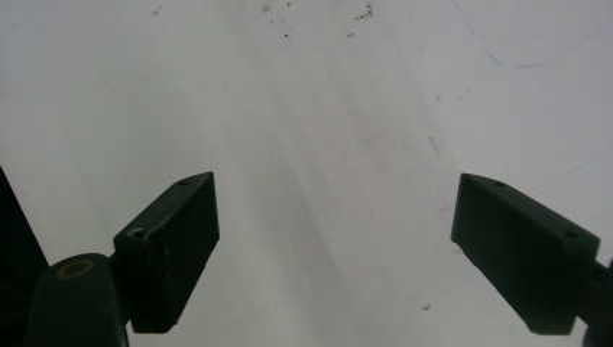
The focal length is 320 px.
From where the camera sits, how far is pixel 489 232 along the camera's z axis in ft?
0.275

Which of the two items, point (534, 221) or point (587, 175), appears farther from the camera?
point (587, 175)

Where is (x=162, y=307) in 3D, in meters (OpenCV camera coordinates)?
(-0.031, 0.029, 0.068)

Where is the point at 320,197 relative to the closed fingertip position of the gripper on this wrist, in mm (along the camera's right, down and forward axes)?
(0, 8, 80)

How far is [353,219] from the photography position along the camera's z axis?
0.629 feet

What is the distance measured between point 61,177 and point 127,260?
0.534ft

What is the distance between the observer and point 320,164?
19.4 centimetres

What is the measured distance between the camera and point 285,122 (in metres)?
0.195

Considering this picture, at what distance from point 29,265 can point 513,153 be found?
0.303m

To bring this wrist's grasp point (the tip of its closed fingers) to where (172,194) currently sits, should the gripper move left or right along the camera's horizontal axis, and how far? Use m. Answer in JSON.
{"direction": "left", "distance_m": 0.044}

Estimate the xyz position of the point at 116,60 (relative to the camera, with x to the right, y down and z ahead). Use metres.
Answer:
(-0.117, -0.070, 0.193)

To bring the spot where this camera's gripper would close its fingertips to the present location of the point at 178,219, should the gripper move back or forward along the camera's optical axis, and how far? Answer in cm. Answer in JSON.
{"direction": "back", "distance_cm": 3.8}

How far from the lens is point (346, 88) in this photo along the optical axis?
0.199 m

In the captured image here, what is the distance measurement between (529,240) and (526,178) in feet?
0.524

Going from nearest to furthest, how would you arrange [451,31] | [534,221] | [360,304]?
[534,221] → [360,304] → [451,31]

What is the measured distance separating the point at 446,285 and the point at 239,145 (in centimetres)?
15.3

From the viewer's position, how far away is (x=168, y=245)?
0.068 metres

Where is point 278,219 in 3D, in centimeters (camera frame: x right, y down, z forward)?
(-1.7, 2.8, 18.9)

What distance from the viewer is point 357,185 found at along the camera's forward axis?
19.4 cm

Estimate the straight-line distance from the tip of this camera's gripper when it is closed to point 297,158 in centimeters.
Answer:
8.4

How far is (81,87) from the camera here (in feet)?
0.624

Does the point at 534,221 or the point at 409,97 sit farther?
the point at 409,97

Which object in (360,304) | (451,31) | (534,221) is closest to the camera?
(534,221)

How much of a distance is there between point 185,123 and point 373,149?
0.383 ft

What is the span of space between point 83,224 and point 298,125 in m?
0.140

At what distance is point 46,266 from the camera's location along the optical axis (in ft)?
0.600

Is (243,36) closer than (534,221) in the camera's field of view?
No
